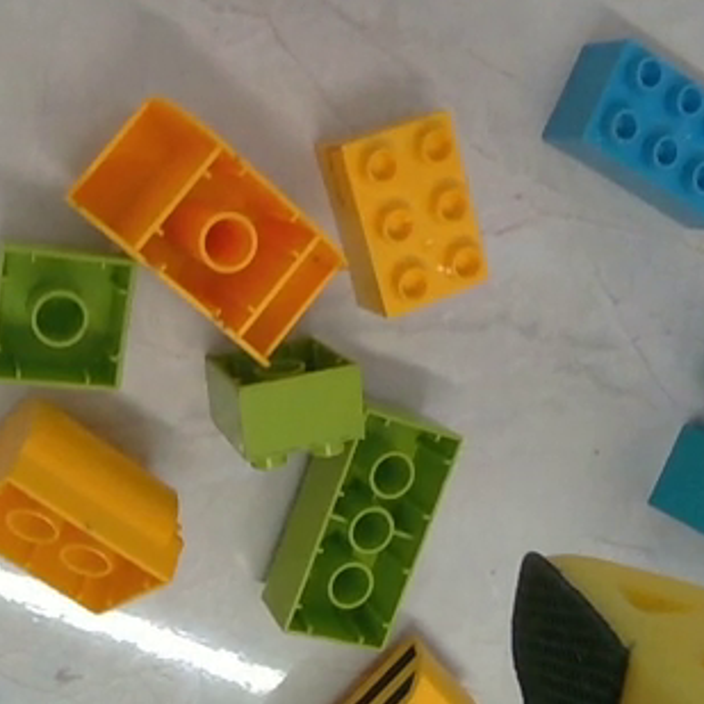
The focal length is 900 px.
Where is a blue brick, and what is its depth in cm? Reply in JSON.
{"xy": [632, 115], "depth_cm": 24.3}
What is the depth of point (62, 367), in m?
0.211
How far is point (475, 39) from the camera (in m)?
0.252
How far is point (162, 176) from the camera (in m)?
0.198
